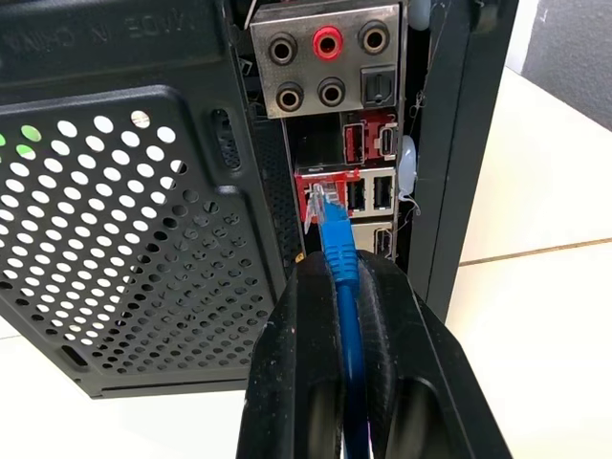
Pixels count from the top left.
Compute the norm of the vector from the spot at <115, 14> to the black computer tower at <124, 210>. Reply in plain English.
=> The distance is about 56 millimetres.
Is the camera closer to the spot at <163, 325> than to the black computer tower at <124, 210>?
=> no
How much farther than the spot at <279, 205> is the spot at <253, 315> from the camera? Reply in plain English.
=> About 27 millimetres.
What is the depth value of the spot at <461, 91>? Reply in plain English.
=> It's roughly 99 millimetres from the lens.
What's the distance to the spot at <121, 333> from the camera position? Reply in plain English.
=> Roughly 163 millimetres from the viewpoint.
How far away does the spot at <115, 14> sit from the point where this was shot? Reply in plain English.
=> About 85 millimetres.
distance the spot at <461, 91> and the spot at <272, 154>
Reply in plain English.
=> My estimate is 57 millimetres.
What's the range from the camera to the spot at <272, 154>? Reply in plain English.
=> Maybe 121 millimetres.
